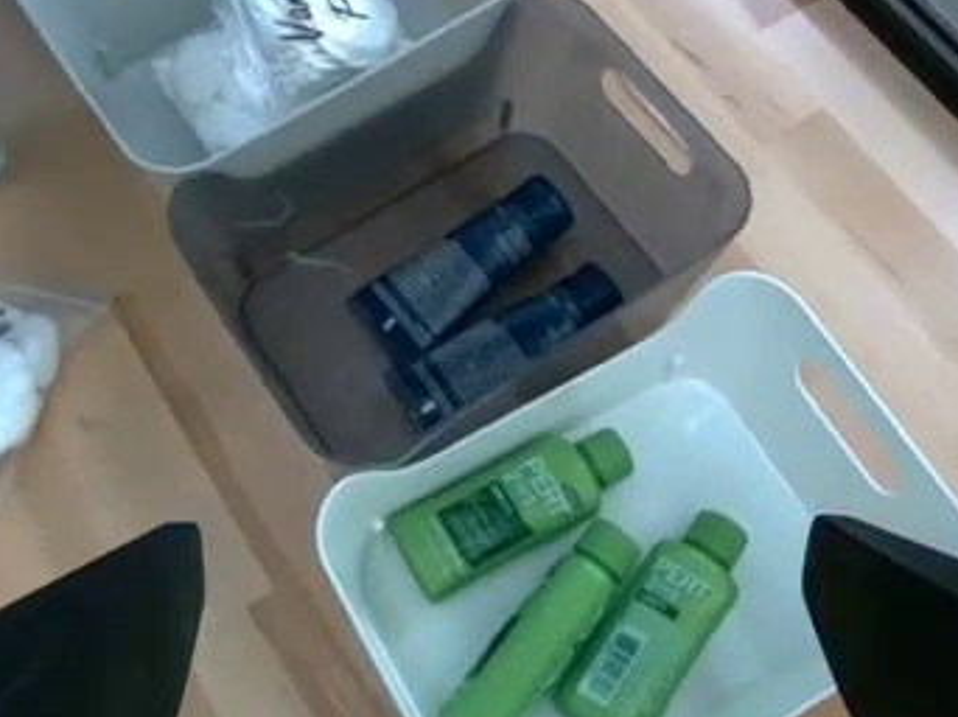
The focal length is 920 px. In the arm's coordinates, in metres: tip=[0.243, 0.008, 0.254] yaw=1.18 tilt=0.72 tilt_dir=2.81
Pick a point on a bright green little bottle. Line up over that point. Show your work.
Bright green little bottle: pixel (533, 648)
Spot straight below the gripper: (500, 694)
Error right in the image ≈ 0.012 m
Error up in the image ≈ 0.016 m
Image right, in the arm's axes = (cos(yaw), sin(yaw)) = (cos(1.18), sin(1.18)) = (0.381, 0.925)
Image up, in the arm's axes = (-sin(yaw), cos(yaw)) = (-0.925, 0.381)
Move = error right * image right + error up * image up = 0.012 * (0.381, 0.925) + 0.016 * (-0.925, 0.381) = (-0.010, 0.017) m
New position = tip + move = (0.243, 0.008) + (-0.010, 0.017) = (0.233, 0.025) m
Length of the move = sqrt((-0.010)^2 + 0.017^2) = 0.01972 m
Already lined up (within 0.02 m)? 0.01972 < 0.02, so yes
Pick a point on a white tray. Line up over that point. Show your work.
White tray: pixel (738, 446)
Spot straight below the gripper: (500, 694)
Error right in the image ≈ 0.104 m
Error up in the image ≈ 0.105 m
Image right, in the arm's axes = (cos(yaw), sin(yaw)) = (cos(1.18), sin(1.18)) = (0.381, 0.925)
Image up, in the arm's axes = (-sin(yaw), cos(yaw)) = (-0.925, 0.381)
Move = error right * image right + error up * image up = 0.104 * (0.381, 0.925) + 0.105 * (-0.925, 0.381) = (-0.058, 0.136) m
New position = tip + move = (0.243, 0.008) + (-0.058, 0.136) = (0.185, 0.144) m
Length of the move = sqrt((-0.058)^2 + 0.136^2) = 0.148 m
Already lined up (within 0.02 m)? 0.148 >= 0.02, so no
